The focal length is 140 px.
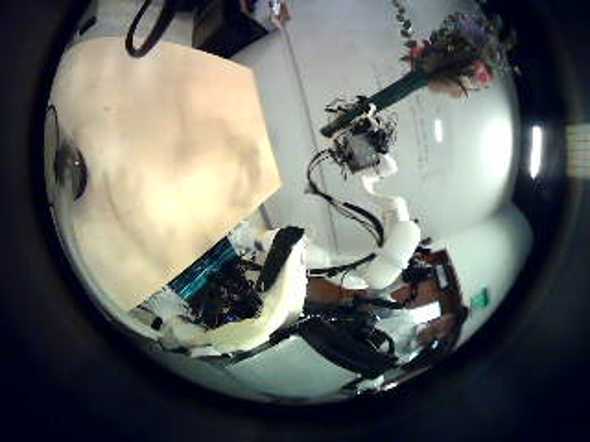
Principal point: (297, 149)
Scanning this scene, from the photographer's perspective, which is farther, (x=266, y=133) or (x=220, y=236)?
(x=266, y=133)

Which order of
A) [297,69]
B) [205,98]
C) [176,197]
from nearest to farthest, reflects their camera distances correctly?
[176,197] → [205,98] → [297,69]

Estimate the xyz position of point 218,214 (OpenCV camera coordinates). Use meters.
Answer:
(-0.287, 0.237, 0.439)

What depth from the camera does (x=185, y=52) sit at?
36.9 centimetres

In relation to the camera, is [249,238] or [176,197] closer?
[176,197]

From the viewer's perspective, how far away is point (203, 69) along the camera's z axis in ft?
1.503

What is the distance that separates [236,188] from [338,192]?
3.086 feet

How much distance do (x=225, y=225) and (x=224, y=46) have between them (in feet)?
5.268

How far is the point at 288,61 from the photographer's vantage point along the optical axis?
3.740ft

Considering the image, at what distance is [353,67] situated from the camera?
972 mm

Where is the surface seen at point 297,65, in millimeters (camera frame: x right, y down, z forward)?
(6, -749, 1119)

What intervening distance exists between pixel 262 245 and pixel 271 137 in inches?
39.96

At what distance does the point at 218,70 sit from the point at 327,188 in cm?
119.6

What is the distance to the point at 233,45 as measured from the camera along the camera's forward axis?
3.816ft

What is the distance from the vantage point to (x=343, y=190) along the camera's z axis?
1190 mm

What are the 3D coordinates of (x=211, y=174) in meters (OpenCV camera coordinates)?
(-0.311, 0.088, 0.452)

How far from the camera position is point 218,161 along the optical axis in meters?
0.491

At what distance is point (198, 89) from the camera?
435mm

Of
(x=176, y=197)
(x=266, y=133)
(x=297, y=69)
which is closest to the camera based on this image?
(x=176, y=197)

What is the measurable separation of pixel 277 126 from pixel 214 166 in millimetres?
880

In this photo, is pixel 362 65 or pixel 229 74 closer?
pixel 229 74

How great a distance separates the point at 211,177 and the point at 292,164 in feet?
3.003

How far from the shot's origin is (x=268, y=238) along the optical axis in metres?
0.460
